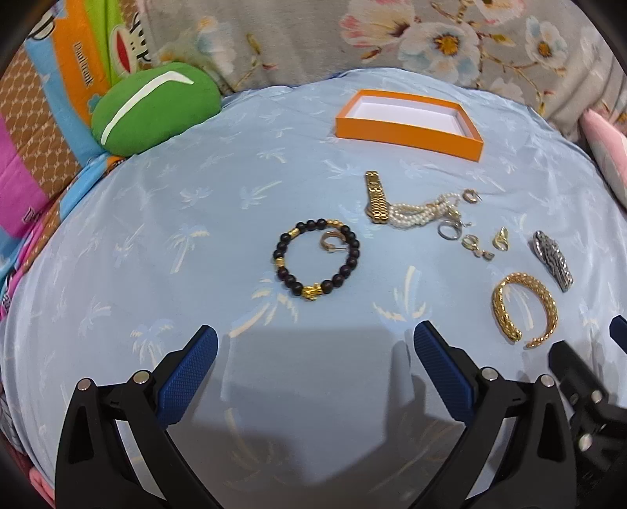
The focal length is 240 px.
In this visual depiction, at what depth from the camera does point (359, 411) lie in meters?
0.099

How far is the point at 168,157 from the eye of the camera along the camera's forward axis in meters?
0.345

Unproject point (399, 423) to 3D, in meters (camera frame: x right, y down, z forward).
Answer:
(0.042, 0.083, 0.091)

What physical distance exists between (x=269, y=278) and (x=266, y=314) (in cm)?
2.7

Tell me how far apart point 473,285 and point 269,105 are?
0.480 meters

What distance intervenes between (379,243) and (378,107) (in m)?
0.366

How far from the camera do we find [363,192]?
0.213 m

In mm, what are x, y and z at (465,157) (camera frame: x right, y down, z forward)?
(202, -130, 256)

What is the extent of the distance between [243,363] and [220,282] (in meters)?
0.062

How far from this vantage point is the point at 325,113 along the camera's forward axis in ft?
1.261

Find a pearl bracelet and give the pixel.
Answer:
(415, 213)

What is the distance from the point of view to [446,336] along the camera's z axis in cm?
11.9

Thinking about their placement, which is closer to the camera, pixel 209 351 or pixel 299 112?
pixel 209 351

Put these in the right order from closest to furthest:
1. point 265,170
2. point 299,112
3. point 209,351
1. point 209,351
2. point 265,170
3. point 299,112

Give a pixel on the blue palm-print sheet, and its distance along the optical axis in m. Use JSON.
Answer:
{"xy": [196, 219], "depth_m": 0.210}

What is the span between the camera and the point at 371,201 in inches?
7.61

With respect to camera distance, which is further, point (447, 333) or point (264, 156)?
point (264, 156)

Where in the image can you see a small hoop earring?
(332, 242)

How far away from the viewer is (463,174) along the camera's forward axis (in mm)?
231

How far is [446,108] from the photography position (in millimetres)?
362
